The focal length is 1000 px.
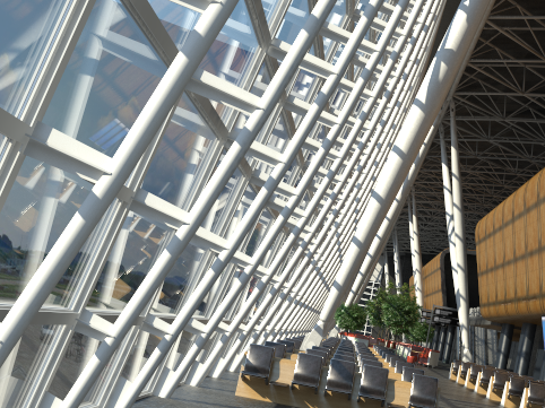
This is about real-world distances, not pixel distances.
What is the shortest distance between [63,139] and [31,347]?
2.52 m

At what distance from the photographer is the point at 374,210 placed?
2321cm

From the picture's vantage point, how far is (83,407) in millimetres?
10253

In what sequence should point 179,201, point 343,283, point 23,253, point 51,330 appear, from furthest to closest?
point 343,283
point 179,201
point 51,330
point 23,253

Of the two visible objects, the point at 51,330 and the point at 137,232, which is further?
the point at 137,232

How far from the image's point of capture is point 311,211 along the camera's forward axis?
53.8ft

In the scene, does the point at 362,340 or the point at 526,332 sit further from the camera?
the point at 362,340

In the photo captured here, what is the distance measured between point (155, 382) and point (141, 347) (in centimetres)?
177

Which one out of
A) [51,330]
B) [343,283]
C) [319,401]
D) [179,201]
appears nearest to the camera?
[51,330]

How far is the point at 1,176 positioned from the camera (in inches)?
226

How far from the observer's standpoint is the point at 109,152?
7.53 meters

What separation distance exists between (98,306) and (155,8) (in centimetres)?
312

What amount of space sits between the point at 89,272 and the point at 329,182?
8528mm

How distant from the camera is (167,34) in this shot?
24.5ft

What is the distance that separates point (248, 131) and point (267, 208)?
9.20m

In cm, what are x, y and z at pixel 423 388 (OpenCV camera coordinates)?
(242, 295, 1576)

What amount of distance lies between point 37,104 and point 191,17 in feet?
8.73

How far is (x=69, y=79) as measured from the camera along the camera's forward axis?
6189 mm

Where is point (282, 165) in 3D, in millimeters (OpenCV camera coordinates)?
(105, -411, 11031)

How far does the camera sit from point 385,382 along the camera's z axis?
15.8 meters

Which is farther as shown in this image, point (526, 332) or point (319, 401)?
point (526, 332)

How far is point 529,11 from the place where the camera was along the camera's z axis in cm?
4687

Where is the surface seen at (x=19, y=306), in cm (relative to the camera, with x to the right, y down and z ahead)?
(-142, 58, 558)
